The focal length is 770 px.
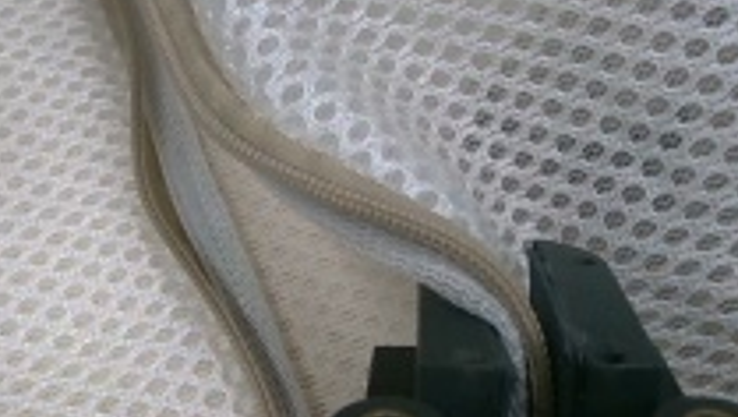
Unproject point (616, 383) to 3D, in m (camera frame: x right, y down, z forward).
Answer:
(0.025, 0.017, 0.074)

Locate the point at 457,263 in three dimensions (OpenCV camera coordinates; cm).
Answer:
(1.1, 0.7, 9.1)

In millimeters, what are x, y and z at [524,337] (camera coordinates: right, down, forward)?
(18, 15, 86)

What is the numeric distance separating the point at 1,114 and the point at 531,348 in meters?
0.111

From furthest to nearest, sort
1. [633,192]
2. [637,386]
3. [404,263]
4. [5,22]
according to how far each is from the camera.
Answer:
[5,22] → [633,192] → [404,263] → [637,386]

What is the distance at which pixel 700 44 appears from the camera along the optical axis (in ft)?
0.402

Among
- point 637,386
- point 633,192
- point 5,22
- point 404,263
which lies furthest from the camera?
point 5,22

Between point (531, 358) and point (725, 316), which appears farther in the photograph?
point (725, 316)

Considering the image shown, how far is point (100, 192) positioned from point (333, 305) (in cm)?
4.9

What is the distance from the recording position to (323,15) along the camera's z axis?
0.398ft

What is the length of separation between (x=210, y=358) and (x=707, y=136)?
0.289 feet

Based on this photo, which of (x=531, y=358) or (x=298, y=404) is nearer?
(x=531, y=358)

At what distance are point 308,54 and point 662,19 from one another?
0.189 feet

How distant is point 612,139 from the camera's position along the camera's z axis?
0.120m

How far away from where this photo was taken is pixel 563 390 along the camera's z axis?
7.9 cm

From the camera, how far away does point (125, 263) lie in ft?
0.430

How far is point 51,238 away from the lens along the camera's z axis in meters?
0.132

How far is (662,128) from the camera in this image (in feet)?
0.414

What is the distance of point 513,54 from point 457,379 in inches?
2.32

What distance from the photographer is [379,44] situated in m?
0.124

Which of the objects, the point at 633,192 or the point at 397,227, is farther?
the point at 633,192

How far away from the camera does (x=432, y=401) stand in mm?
78

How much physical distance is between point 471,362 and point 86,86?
0.332 ft
